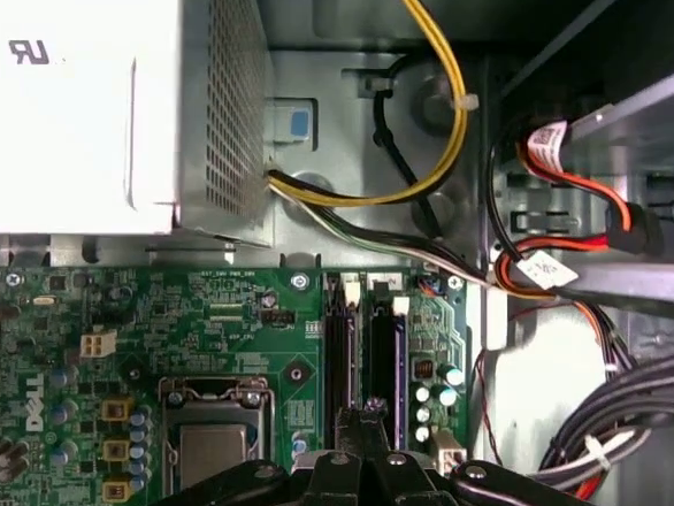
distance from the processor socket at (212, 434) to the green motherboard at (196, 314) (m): 0.055
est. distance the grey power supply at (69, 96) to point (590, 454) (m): 0.191
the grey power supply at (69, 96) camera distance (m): 0.071
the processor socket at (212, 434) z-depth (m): 0.206
